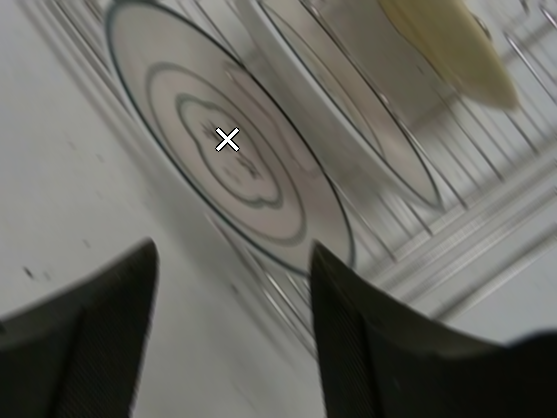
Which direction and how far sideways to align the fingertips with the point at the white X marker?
It comes to 0.3 inches to the left.
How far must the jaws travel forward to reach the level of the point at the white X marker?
The point at the white X marker is 4.1 inches ahead.
